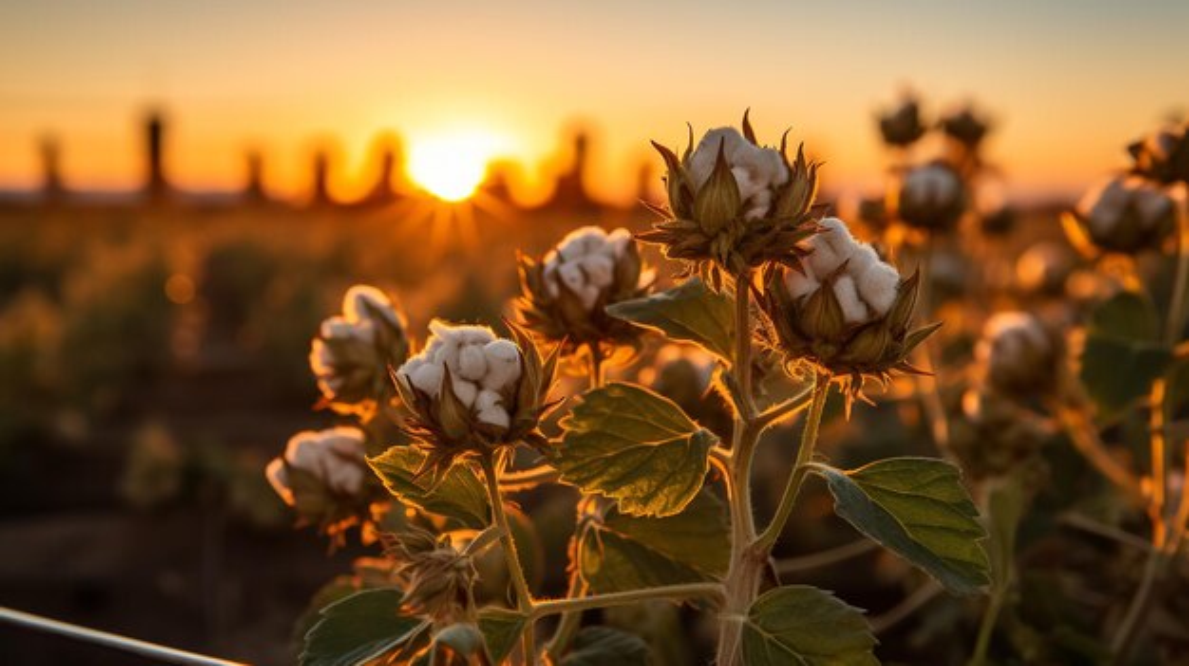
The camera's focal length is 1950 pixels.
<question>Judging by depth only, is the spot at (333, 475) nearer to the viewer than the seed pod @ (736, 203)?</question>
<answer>No</answer>
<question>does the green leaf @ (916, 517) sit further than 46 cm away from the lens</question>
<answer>Yes</answer>
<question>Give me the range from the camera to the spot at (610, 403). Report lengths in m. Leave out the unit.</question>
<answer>0.680</answer>
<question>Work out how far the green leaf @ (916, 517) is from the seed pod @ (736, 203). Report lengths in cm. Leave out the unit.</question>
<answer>12.4</answer>
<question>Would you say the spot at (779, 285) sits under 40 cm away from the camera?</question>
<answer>No</answer>
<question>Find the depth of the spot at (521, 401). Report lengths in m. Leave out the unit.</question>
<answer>0.667</answer>
